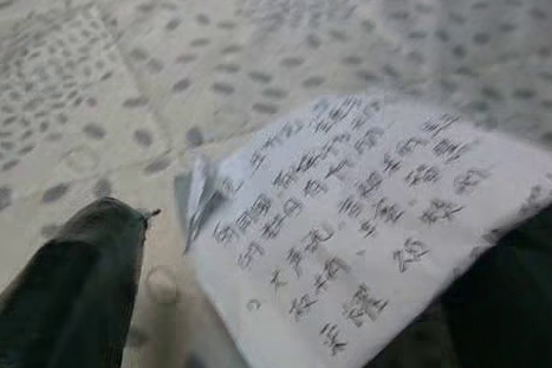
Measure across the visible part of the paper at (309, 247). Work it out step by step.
Real span ≈ 6.1 cm
Endpoints: (224, 320), (461, 120)
Span in the image = √((461 − 224)² + (320 − 120)²) = 310 px
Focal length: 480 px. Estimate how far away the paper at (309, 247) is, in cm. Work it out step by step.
Depth = focal length × real span ÷ span in the image = 480 × 6.1 ÷ 310 = 9.4 cm
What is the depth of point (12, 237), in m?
0.115
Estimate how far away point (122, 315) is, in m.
0.088
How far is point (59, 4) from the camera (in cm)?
18.2
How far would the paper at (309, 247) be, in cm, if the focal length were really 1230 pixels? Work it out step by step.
Depth = focal length × real span ÷ span in the image = 1230 × 6.1 ÷ 310 = 24.2 cm
